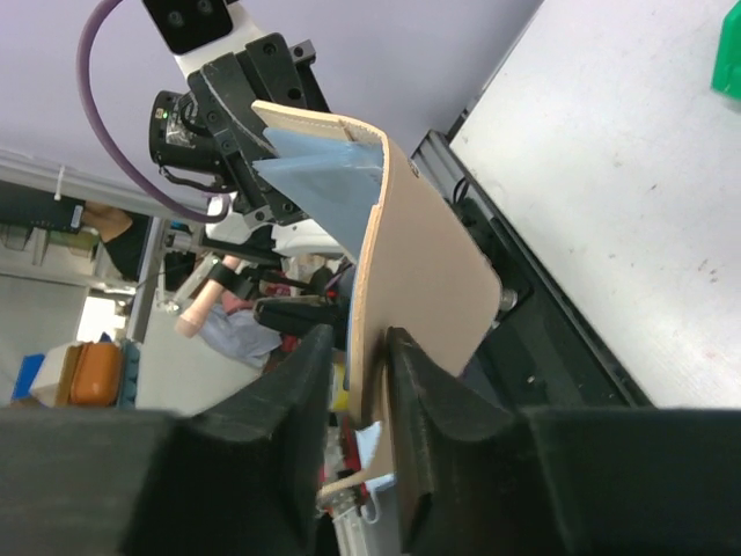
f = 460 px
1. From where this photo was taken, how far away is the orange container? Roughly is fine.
Approximately 2.18 meters.
